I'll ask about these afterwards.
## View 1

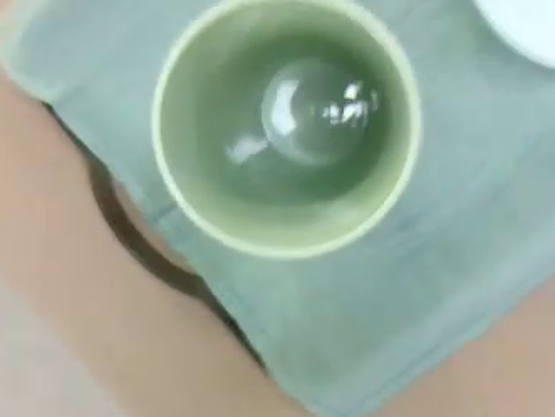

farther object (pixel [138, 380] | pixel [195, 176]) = pixel [138, 380]
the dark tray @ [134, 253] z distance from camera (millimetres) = 347
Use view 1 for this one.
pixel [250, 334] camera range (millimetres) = 361
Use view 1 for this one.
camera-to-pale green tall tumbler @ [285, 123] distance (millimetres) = 351
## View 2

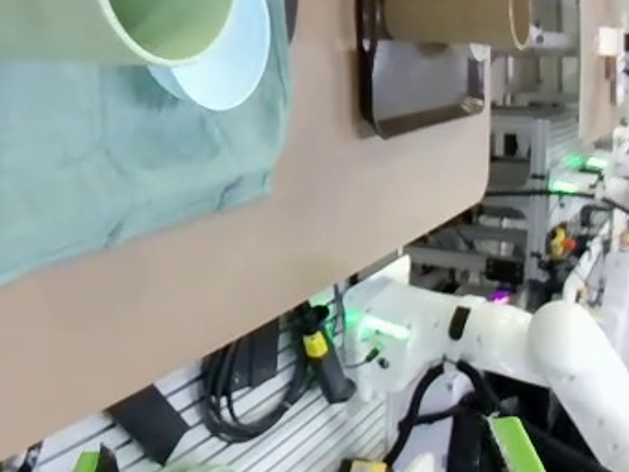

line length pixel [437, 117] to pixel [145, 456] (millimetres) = 574
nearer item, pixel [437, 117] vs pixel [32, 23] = pixel [32, 23]
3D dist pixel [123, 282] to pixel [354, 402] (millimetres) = 763
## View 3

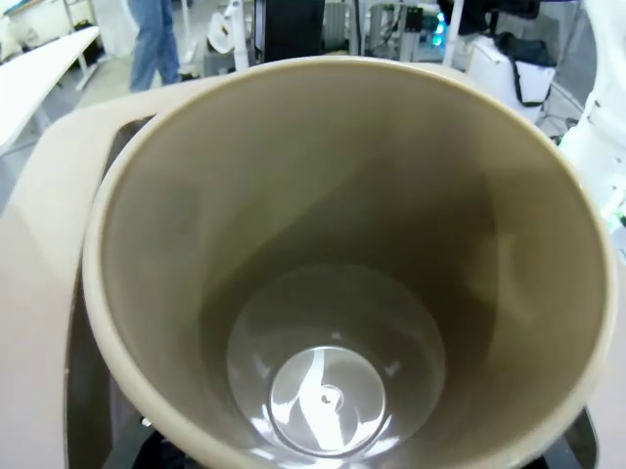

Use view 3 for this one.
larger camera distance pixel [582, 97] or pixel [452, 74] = pixel [582, 97]
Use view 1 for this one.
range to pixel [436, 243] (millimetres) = 348
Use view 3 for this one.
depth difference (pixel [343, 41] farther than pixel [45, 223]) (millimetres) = 1511
